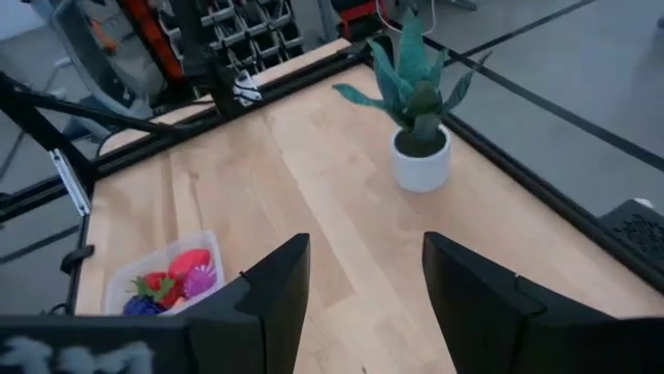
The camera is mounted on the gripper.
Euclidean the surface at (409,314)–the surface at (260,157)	44 centimetres
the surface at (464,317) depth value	8 centimetres
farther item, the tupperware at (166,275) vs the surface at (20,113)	the surface at (20,113)
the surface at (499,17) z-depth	264 centimetres
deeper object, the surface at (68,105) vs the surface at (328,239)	the surface at (68,105)
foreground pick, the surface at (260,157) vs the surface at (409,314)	the surface at (409,314)
